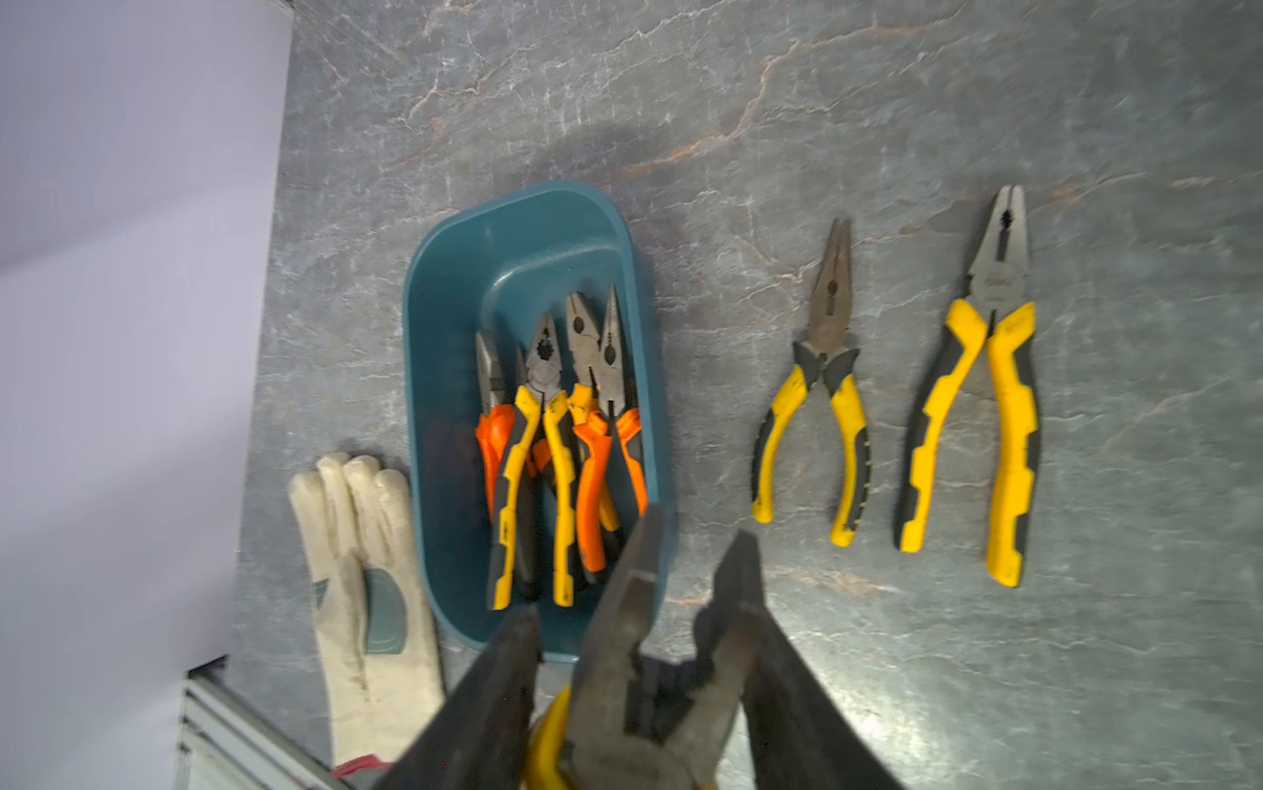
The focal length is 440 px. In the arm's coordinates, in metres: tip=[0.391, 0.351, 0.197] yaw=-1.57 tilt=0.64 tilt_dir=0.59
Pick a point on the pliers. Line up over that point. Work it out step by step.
Pliers: pixel (993, 311)
Where the gripper would land: (636, 636)
Offset right in the image ≈ 0.114 m
Offset up in the image ≈ 0.090 m
Image right, in the arm's axes = (cos(yaw), sin(yaw)) = (cos(-1.57), sin(-1.57)) = (0.001, -1.000)
Image up, in the arm's axes = (-sin(yaw), cos(yaw)) = (1.000, 0.001)
Move = offset right × image right + offset up × image up = 0.114 × (0.001, -1.000) + 0.090 × (1.000, 0.001) = (0.090, -0.114) m
Goal = tip + move = (0.391, 0.351) + (0.090, -0.114) = (0.481, 0.237) m
Distance to move = √(0.090² + (-0.114)²) = 0.145 m
Lined up before the move (within 0.02 m)? 0.145 ≥ 0.02, so no
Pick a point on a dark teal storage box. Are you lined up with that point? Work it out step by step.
Dark teal storage box: pixel (502, 261)
Where the gripper would land: (636, 636)
Offset right in the image ≈ -0.173 m
Offset up in the image ≈ 0.144 m
Image right, in the arm's axes = (cos(yaw), sin(yaw)) = (cos(-1.57), sin(-1.57)) = (0.001, -1.000)
Image up, in the arm's axes = (-sin(yaw), cos(yaw)) = (1.000, 0.001)
Move = offset right × image right + offset up × image up = -0.173 × (0.001, -1.000) + 0.144 × (1.000, 0.001) = (0.144, 0.173) m
Goal = tip + move = (0.391, 0.351) + (0.144, 0.173) = (0.535, 0.524) m
Distance to move = √(0.144² + 0.173²) = 0.225 m
Lined up (within 0.02 m)? 0.225 ≥ 0.02, so no
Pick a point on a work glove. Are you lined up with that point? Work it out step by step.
Work glove: pixel (352, 503)
Where the gripper would land: (636, 636)
Offset right in the image ≈ -0.335 m
Offset up in the image ≈ -0.031 m (measured parallel to the ground, though from here the point appears above the landing spot)
Image right, in the arm's axes = (cos(yaw), sin(yaw)) = (cos(-1.57), sin(-1.57)) = (0.001, -1.000)
Image up, in the arm's axes = (-sin(yaw), cos(yaw)) = (1.000, 0.001)
Move = offset right × image right + offset up × image up = -0.335 × (0.001, -1.000) + (-0.031) × (1.000, 0.001) = (-0.031, 0.335) m
Goal = tip + move = (0.391, 0.351) + (-0.031, 0.335) = (0.360, 0.686) m
Distance to move = √((-0.031)² + 0.335²) = 0.336 m
Lined up (within 0.02 m)? 0.336 ≥ 0.02, so no
